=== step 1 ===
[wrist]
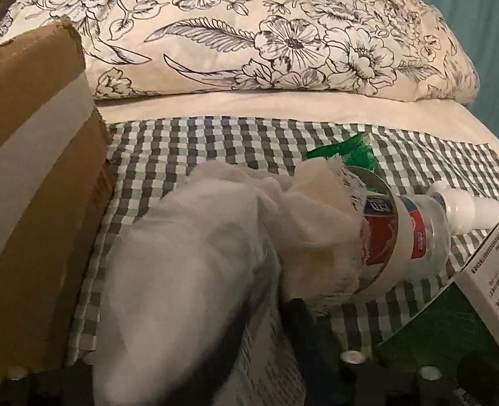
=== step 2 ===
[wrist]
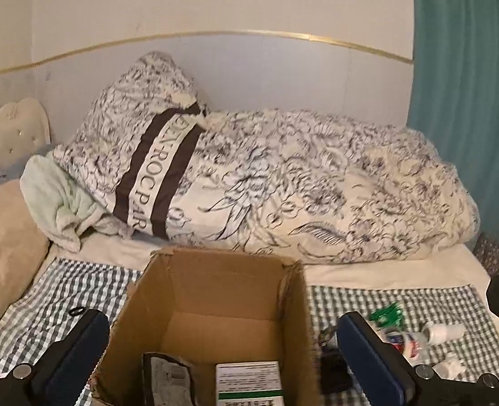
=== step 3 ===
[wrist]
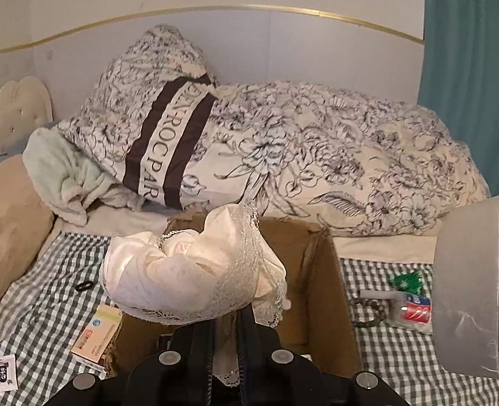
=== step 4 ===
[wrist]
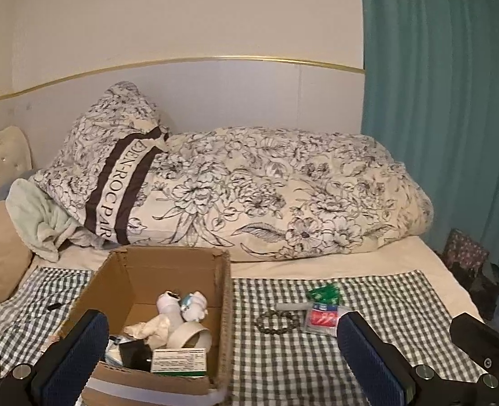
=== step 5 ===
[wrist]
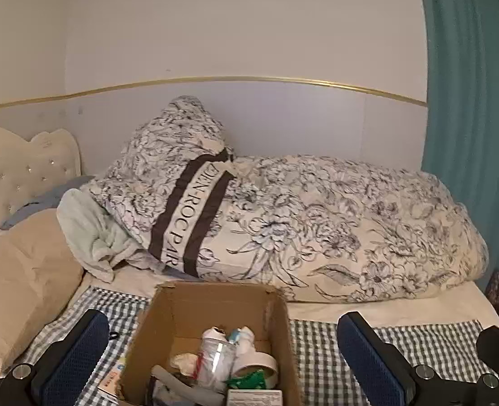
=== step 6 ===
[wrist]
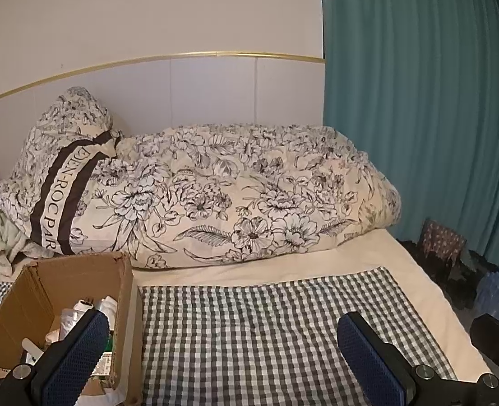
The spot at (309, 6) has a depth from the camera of 109 centimeters.
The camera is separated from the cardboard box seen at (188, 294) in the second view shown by 45 centimeters.
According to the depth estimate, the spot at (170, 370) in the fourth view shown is 31 centimeters from the camera.
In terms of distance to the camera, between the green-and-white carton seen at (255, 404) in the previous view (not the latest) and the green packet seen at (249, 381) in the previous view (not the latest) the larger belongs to the green packet.
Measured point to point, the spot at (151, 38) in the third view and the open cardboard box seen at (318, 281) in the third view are 91 centimeters apart.
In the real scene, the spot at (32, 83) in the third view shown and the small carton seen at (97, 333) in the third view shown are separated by 152 centimeters, point to point.
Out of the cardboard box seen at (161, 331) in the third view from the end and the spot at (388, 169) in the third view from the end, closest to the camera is the cardboard box seen at (161, 331) in the third view from the end.
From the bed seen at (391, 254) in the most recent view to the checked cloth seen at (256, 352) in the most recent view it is 49 centimeters.
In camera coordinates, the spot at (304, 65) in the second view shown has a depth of 112 centimeters.
